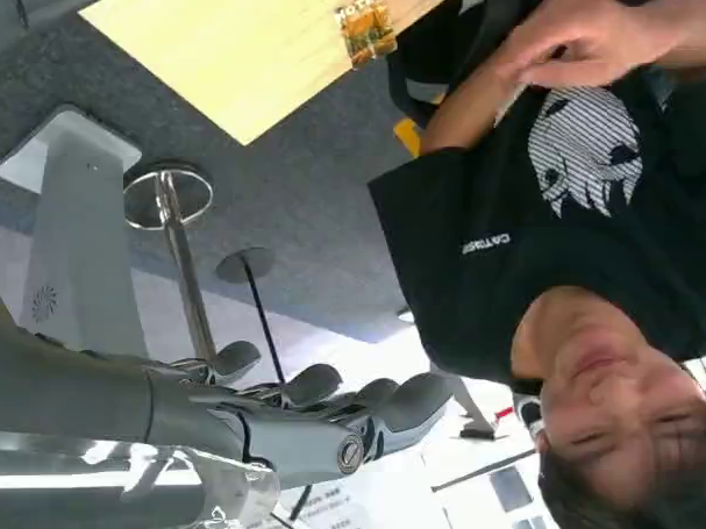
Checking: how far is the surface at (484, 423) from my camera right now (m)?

3.233

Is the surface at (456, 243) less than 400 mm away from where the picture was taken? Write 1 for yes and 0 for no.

0

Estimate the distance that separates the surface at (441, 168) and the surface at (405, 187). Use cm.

5.7

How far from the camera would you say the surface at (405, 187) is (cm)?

74.0

